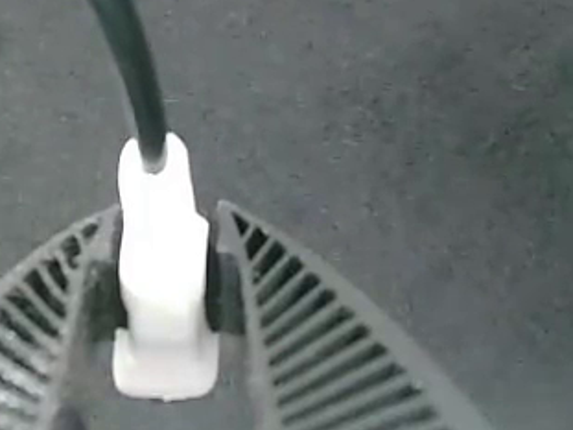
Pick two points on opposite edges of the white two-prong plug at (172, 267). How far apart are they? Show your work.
Real size ≈ 1.3 cm
Endpoints: (118, 267), (205, 267)
Size in pixels = 205 − 118 = 87 px
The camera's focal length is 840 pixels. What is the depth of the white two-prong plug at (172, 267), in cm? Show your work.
Distance from the camera = focal length × real size / size in pixels = 840 × 1.3 / 87 = 12.6 cm
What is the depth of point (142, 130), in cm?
11.4
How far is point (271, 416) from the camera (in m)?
0.090
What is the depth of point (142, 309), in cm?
12.4
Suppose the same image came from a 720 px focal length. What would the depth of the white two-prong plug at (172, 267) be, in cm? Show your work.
Distance from the camera = focal length × real size / size in pixels = 720 × 1.3 / 87 = 10.8 cm
